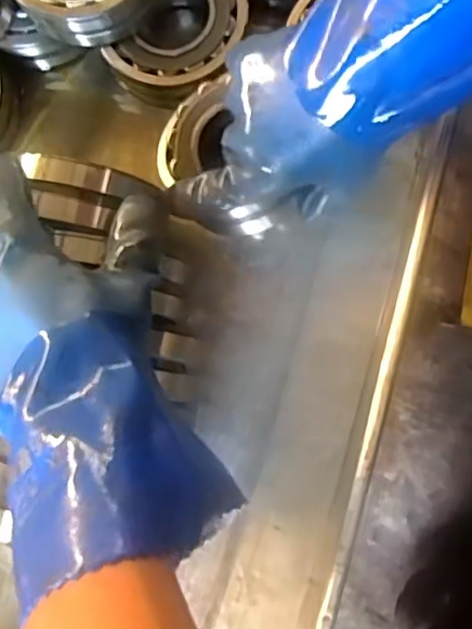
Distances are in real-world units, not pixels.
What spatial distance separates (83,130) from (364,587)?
462 millimetres

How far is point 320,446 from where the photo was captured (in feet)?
1.59

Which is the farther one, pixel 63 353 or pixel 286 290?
pixel 286 290

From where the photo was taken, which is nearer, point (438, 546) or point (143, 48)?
point (143, 48)

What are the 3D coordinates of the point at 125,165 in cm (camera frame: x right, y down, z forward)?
(-8.7, -11.9, 52.1)

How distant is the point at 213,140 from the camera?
463 mm

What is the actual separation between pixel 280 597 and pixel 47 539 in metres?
0.24

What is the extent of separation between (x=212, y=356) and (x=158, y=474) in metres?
0.20

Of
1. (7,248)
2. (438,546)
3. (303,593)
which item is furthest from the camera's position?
(438,546)

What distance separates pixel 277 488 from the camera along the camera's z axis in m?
0.49

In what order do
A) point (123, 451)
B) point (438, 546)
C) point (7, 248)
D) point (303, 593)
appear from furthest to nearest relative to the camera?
point (438, 546) → point (303, 593) → point (7, 248) → point (123, 451)

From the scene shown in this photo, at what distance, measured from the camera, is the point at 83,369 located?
32.4 cm

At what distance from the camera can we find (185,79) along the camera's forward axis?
0.48 meters

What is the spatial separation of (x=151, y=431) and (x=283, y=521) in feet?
0.66

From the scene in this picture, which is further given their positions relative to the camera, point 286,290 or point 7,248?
point 286,290

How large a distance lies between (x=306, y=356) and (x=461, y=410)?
0.21 m

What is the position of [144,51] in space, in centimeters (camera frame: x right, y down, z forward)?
(-6.8, -19.6, 48.1)

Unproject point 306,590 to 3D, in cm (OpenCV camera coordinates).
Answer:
(4.8, 17.9, 47.6)

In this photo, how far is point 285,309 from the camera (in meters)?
0.50

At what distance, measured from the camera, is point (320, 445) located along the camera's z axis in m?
0.48

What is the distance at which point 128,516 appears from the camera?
0.28 m

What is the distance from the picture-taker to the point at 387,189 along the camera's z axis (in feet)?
1.62

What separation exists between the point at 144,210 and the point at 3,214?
0.08 m
